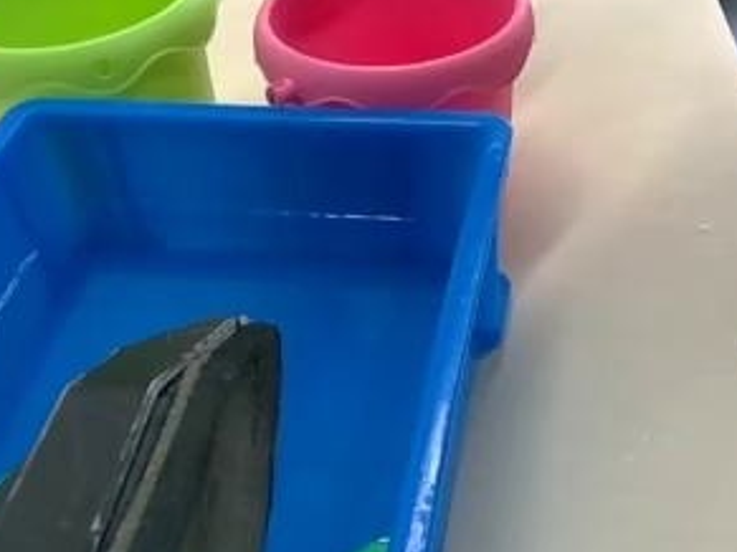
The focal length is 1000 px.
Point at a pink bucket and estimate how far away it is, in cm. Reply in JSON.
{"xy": [409, 31], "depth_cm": 44.7}
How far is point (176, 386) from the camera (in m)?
0.073
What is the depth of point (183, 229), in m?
0.415
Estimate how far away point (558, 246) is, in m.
0.430
